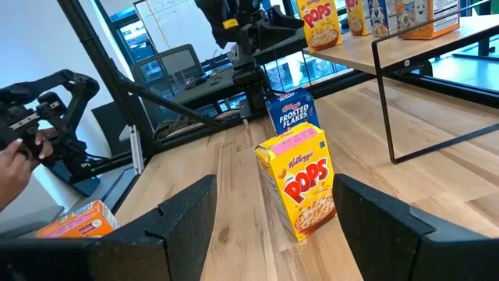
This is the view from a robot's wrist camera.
Query: Is the blue cereal box at [290, 108] at a smaller or larger distance from the camera than the orange box at [90, 222]? Say closer or farther.
Result: farther
Query: The orange box at [90, 222] doesn't move. Which direction in the frame, up or down, does the yellow cereal box at [295, 165] have to travel to reach it?
Result: down
Query: Is the yellow cereal box at [295, 165] closer to the camera than the blue cereal box at [290, 108]? Answer closer if so, farther if not.
Result: closer
Query: With the orange box at [90, 222] as reference, answer right or left: where is the yellow cereal box at [295, 165] in the image?
Result: right
